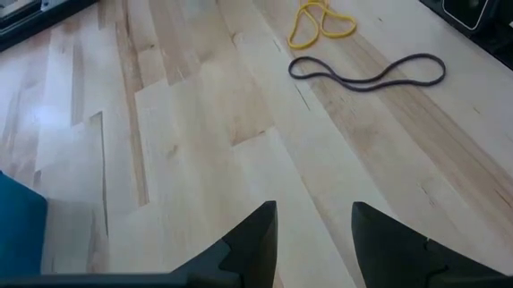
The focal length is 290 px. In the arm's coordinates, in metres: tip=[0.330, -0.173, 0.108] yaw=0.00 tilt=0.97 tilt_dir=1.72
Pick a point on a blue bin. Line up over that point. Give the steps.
Blue bin: at (22, 204)
Spot straight below the gripper: (338, 276)
Error right in the picture ≈ -0.280 m
Error up in the picture ≈ 0.074 m
Picture right, in the arm's axes = (cos(yaw), sin(yaw)) = (cos(0.00), sin(0.00)) = (1.000, 0.000)
Picture up, in the arm's axes = (-sin(yaw), cos(yaw)) = (0.000, 1.000)
Move = error right × picture right + error up × picture up = -0.280 × (1.000, 0.000) + 0.074 × (0.000, 1.000) = (-0.280, 0.074) m
New position = tip + move = (0.330, -0.173) + (-0.280, 0.074) = (0.050, -0.099) m
Length of the move = √((-0.280)² + 0.074²) = 0.290 m
Lined up before moving (within 0.02 m)? 0.290 ≥ 0.02, so no
